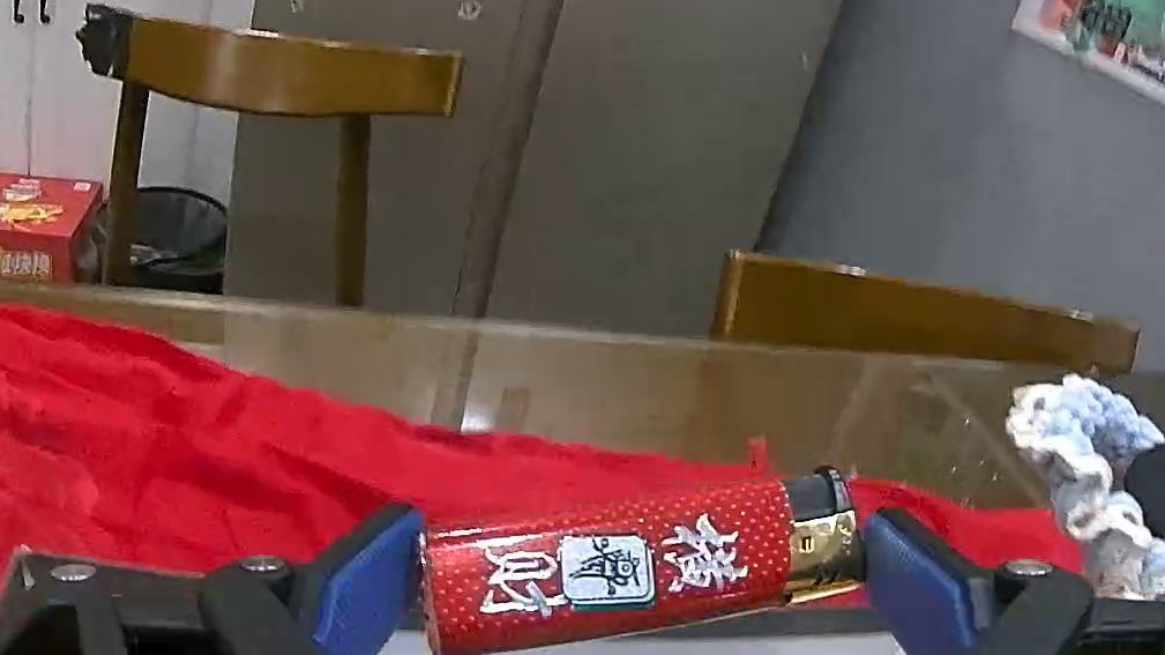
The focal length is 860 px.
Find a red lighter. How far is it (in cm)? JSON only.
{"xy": [734, 549], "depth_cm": 13.5}
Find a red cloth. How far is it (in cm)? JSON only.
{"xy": [118, 445], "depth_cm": 30.3}
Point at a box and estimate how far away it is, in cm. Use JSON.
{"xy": [9, 225], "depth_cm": 125.2}
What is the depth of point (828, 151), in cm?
151.9
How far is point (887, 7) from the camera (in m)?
1.387
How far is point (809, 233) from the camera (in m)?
1.561
